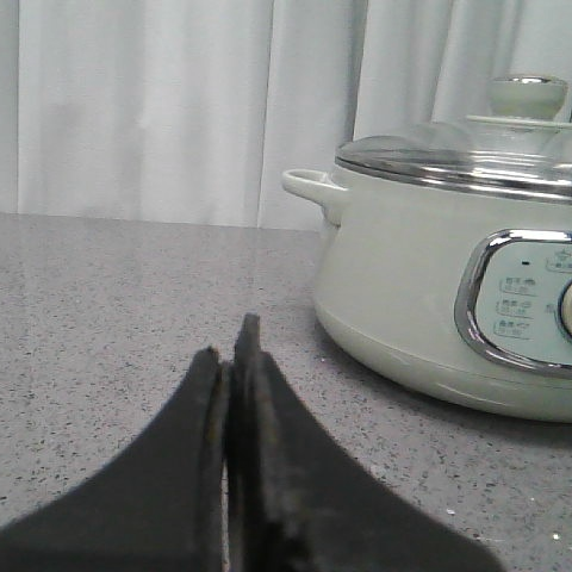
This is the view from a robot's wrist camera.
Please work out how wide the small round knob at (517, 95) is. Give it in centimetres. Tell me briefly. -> Side to side, the width of the small round knob at (517, 95) is about 2.5 centimetres.
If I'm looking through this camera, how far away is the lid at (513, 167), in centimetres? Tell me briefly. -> The lid at (513, 167) appears at a camera distance of 30.8 centimetres.
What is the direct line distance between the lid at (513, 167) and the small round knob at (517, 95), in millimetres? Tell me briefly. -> The lid at (513, 167) and the small round knob at (517, 95) are 90 millimetres apart.
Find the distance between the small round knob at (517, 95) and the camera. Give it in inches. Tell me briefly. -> The small round knob at (517, 95) has a depth from the camera of 14.6 inches.
